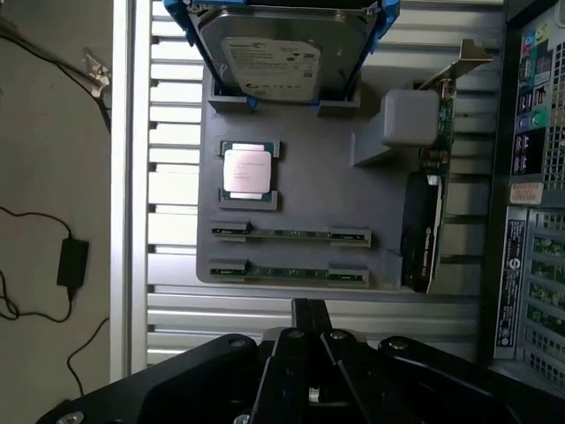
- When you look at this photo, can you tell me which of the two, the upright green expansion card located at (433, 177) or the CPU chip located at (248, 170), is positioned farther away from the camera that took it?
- the CPU chip
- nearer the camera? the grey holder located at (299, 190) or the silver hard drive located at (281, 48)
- the silver hard drive
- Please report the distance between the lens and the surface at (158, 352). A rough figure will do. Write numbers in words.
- thirty-five centimetres
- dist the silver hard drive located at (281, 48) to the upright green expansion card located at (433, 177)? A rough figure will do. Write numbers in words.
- fourteen centimetres
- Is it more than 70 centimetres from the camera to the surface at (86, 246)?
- yep
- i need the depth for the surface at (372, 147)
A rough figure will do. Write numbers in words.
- twenty-five centimetres
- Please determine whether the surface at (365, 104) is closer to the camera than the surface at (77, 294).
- yep
